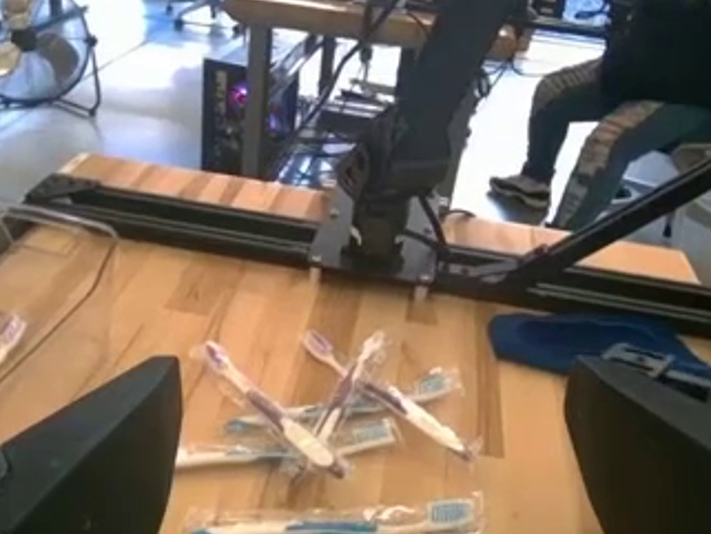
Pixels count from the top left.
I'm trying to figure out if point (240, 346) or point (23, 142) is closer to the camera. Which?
point (240, 346)
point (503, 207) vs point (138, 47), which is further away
point (138, 47)
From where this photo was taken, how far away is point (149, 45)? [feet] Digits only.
13.6
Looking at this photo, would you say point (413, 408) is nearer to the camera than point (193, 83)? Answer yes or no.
yes
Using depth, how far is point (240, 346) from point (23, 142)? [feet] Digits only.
9.3
